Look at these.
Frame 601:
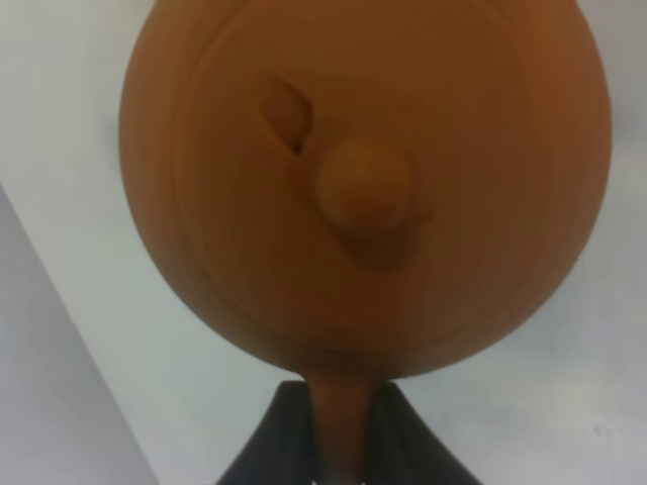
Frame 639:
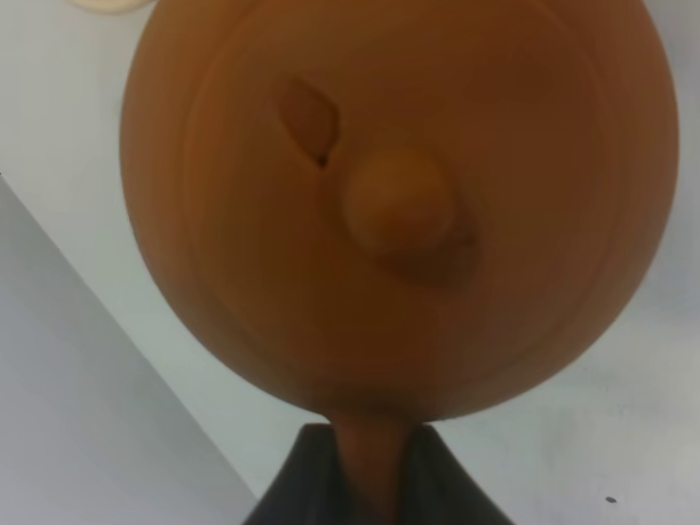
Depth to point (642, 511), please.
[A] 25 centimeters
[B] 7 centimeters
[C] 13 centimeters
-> A
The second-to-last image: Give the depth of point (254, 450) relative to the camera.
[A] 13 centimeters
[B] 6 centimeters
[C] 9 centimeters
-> C
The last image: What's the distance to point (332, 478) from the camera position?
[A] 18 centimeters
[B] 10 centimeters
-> B
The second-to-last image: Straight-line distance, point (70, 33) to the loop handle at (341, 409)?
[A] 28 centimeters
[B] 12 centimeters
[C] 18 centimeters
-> C
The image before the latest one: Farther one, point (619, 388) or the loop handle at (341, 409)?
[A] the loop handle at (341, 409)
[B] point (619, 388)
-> B
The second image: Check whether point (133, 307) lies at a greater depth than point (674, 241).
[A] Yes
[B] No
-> A
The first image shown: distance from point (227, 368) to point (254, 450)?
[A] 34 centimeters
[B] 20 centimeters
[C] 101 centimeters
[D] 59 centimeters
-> B
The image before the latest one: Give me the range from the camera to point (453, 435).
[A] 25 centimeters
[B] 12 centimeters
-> A
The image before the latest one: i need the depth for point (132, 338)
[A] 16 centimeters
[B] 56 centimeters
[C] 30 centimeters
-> C
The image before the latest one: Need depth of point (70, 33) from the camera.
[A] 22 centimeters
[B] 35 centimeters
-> A
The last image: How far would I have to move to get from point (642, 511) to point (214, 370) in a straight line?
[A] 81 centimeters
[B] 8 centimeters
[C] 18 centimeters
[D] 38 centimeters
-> C
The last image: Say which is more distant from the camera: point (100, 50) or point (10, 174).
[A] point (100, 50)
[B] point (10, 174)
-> B
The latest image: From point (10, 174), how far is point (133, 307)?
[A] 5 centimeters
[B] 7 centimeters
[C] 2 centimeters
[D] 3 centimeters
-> B
